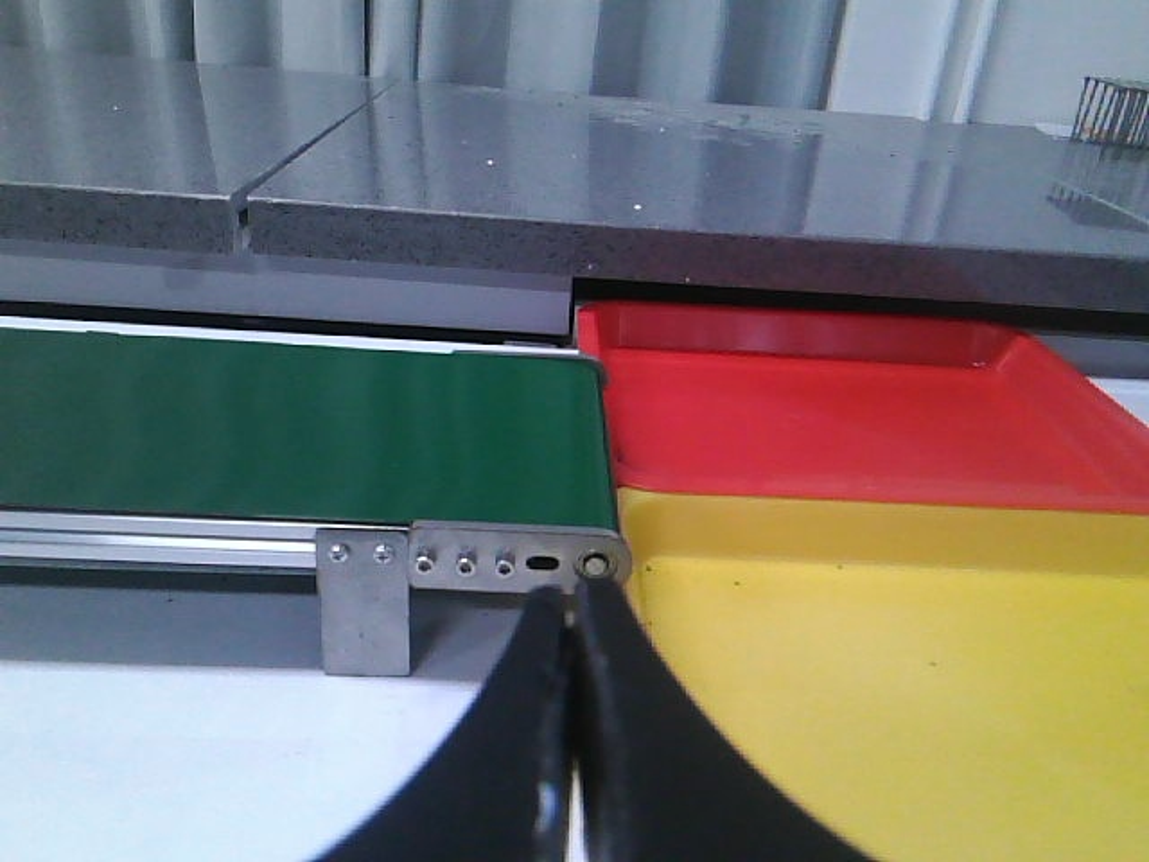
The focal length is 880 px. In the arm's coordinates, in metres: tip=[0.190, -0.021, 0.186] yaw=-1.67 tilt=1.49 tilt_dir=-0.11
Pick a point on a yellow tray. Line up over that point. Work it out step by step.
Yellow tray: at (927, 668)
Where the gripper would land: below the picture
Gap right in the picture ≈ 0.146 m
Gap up in the picture ≈ 0.194 m
Picture right, in the arm's axes = (cos(yaw), sin(yaw)) = (cos(-1.67), sin(-1.67)) = (-0.099, -0.995)
Picture up, in the arm's axes = (-sin(yaw), cos(yaw)) = (0.995, -0.099)
Move = gap right × picture right + gap up × picture up = 0.146 × (-0.099, -0.995) + 0.194 × (0.995, -0.099) = (0.179, -0.164) m
Target = tip + move = (0.190, -0.021) + (0.179, -0.164) = (0.369, -0.185) m
Length of the move = √(0.179² + (-0.164)²) = 0.243 m
Lined up already (within 0.02 m)? 0.243 ≥ 0.02, so no
